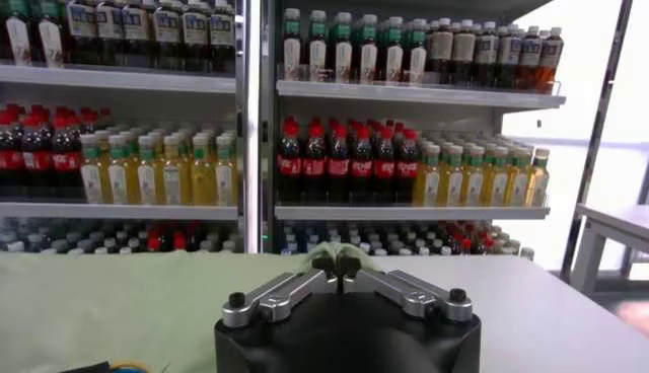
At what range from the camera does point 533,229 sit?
1.67m

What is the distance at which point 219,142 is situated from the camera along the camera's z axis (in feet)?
3.11

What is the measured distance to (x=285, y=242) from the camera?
1.13m

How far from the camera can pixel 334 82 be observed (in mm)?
966

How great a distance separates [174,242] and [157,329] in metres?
0.70

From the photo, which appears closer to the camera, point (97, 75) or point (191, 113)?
point (97, 75)

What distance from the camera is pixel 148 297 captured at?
0.40 metres

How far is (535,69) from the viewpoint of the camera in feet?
3.38

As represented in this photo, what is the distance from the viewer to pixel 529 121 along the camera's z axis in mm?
1360

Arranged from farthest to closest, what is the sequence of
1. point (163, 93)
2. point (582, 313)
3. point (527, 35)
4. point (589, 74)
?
point (589, 74)
point (163, 93)
point (527, 35)
point (582, 313)

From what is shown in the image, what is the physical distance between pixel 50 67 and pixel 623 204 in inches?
100.55

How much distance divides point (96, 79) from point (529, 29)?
1244mm

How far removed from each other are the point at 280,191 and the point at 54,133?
632 mm

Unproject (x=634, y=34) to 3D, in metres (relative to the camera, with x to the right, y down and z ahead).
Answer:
(1.464, -0.745, 1.603)

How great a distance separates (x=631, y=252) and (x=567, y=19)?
1.41 meters

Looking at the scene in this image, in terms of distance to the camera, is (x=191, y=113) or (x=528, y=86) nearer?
(x=528, y=86)

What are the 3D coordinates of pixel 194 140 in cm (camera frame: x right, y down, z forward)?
(-37.9, -14.1, 94.5)

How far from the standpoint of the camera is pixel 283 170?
96.7 centimetres

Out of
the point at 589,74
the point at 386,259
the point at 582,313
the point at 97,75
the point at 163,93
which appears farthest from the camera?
the point at 589,74

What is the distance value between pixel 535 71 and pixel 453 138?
310mm

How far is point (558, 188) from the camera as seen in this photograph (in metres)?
1.66

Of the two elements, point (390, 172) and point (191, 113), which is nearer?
point (390, 172)

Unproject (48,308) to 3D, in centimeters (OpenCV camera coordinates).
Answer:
(-31.0, 13.1, 36.9)
